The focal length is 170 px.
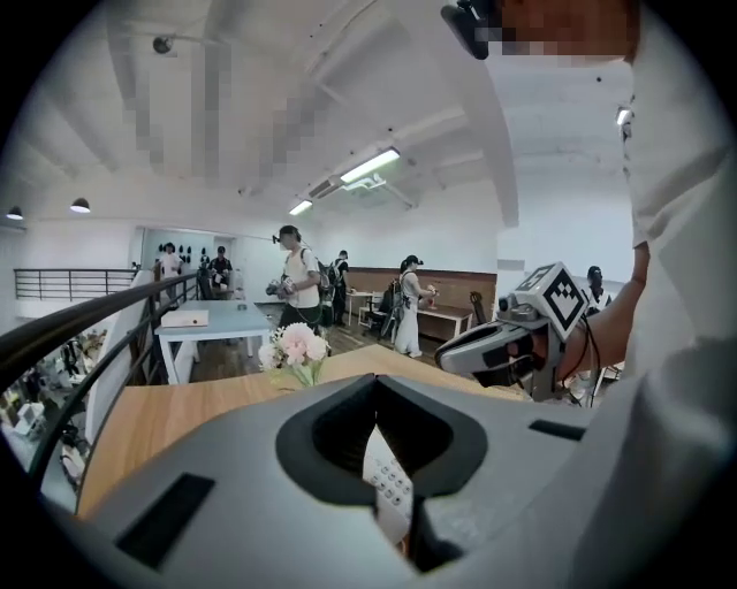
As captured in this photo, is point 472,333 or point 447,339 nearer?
point 472,333

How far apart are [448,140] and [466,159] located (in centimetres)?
49.5

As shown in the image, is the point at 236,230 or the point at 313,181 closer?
the point at 313,181

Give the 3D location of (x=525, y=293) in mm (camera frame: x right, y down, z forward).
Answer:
(192, 3, 174)

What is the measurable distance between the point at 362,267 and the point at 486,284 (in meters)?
3.003

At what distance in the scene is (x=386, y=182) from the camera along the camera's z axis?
2.657m

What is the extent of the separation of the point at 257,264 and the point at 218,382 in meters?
5.558

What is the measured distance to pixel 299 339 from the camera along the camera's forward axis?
1.044ft

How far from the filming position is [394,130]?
2.068m

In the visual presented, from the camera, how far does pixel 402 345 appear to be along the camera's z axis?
2.478 m

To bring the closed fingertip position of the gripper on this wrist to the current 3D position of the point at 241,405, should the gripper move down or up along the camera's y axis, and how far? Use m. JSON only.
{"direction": "down", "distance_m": 0.291}

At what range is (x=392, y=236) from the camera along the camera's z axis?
12.889 feet

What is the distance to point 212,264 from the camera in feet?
10.031

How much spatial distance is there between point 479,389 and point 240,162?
5.265 m

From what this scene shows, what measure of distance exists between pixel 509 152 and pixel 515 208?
40.46 inches

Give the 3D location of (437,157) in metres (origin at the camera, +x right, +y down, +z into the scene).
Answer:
(1.068, -2.176, 2.294)

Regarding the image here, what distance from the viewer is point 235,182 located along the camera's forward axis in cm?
362.5

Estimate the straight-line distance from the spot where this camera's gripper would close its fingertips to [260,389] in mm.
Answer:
620

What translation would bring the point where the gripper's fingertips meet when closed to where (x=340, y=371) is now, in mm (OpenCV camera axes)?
(-139, 290, 598)

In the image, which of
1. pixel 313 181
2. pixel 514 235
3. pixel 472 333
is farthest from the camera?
pixel 313 181

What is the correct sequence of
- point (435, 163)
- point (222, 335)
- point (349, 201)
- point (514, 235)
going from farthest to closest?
point (349, 201) → point (435, 163) → point (514, 235) → point (222, 335)

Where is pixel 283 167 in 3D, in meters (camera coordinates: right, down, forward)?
(-1.921, -2.764, 3.142)

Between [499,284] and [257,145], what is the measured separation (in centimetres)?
498.7

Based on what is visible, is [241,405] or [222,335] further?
[222,335]

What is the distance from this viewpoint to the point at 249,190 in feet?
12.568

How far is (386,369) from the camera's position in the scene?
0.743 m

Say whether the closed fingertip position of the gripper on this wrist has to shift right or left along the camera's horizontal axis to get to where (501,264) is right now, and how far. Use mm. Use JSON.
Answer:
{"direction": "right", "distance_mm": 1986}
